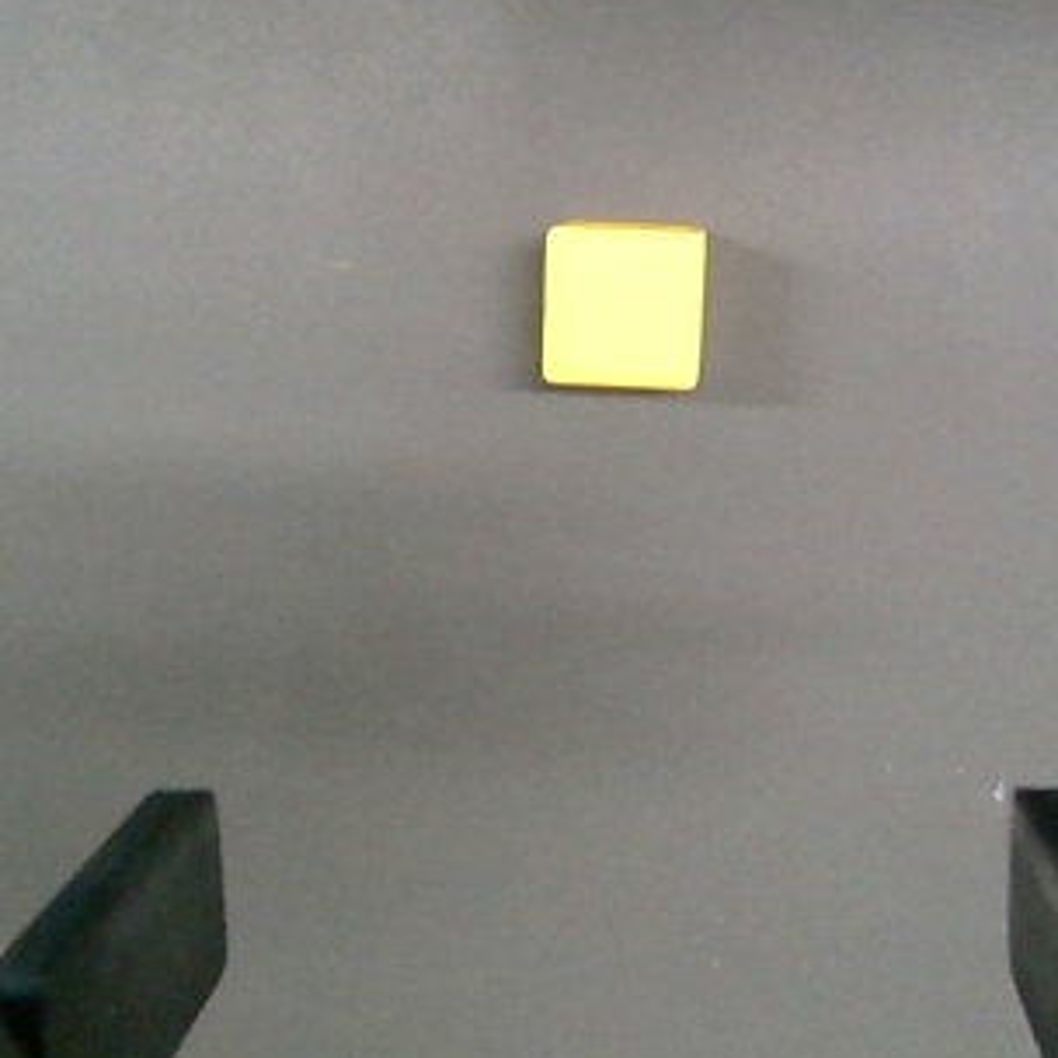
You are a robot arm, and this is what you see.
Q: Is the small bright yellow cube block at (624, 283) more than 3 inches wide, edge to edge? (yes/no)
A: no
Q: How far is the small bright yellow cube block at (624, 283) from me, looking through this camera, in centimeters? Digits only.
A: 43.4
